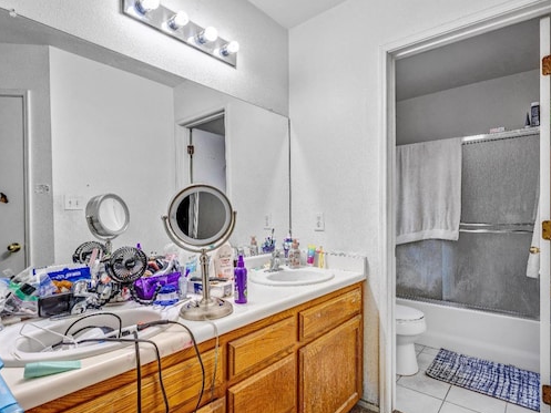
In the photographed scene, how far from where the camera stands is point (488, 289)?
8.88 ft

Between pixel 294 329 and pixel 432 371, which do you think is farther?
pixel 432 371

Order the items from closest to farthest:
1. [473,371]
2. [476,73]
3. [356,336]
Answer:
[356,336]
[473,371]
[476,73]

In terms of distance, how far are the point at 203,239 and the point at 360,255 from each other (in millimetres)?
1040

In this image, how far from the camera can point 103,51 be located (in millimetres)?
1418

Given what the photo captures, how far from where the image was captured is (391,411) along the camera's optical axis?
6.02 feet

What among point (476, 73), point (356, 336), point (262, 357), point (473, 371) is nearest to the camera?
point (262, 357)

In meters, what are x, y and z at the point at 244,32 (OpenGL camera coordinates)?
(-0.18, 1.05, -2.00)

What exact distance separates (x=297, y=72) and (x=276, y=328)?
5.59ft

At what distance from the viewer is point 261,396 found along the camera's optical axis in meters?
1.22

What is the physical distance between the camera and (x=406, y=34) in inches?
68.7

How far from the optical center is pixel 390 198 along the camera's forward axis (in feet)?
6.07

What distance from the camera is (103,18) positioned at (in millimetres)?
1407

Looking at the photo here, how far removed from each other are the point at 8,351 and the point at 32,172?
68 cm

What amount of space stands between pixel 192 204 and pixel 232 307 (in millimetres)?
416

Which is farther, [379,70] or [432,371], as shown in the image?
[432,371]

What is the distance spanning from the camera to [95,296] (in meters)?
1.19

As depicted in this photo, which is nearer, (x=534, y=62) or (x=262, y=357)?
(x=262, y=357)

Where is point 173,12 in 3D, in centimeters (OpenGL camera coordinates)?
(-49, 95, -164)

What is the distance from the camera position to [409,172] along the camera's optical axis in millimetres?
3139

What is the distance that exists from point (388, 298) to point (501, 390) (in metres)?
1.05

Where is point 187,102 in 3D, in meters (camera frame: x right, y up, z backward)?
(-0.45, 0.54, -1.72)

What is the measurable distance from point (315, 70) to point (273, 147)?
575mm
